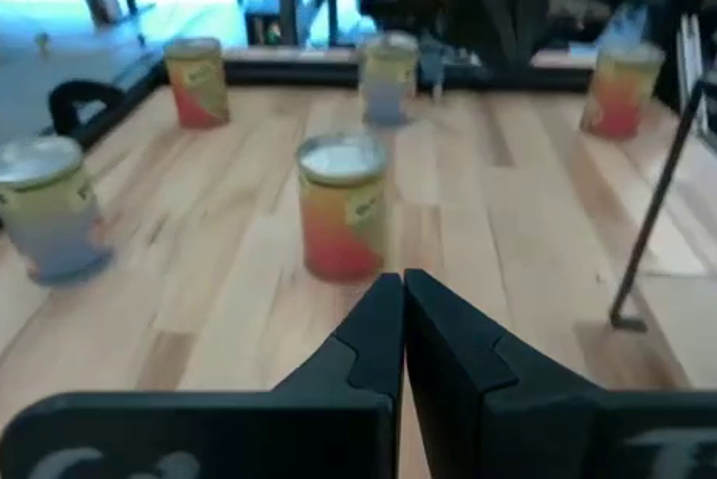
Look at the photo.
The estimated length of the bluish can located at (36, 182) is four inches.
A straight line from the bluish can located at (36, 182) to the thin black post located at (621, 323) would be seventeen inches long.
